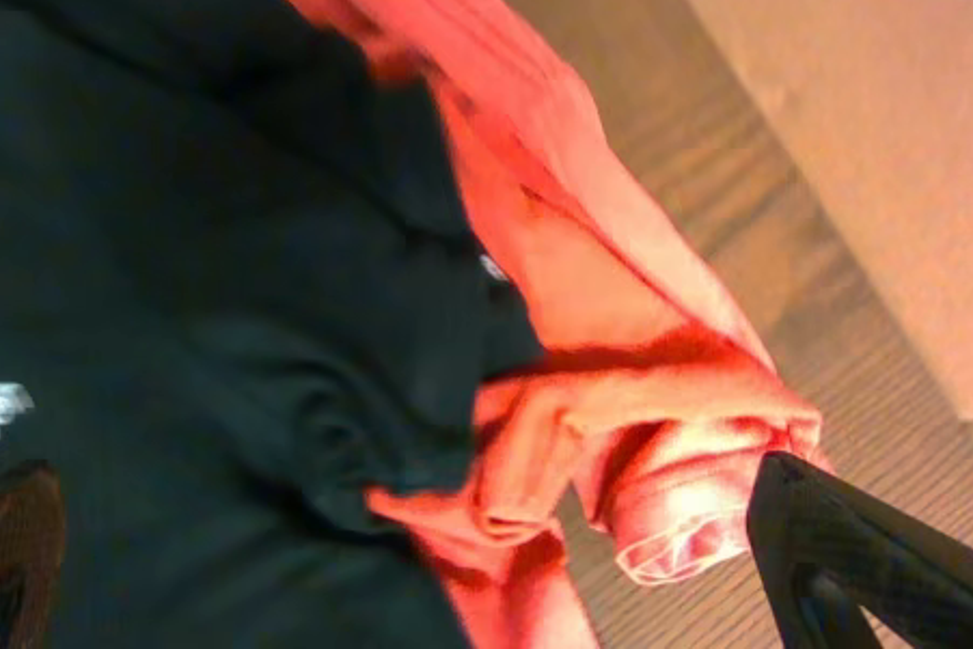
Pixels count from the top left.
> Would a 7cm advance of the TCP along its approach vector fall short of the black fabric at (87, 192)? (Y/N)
Y.
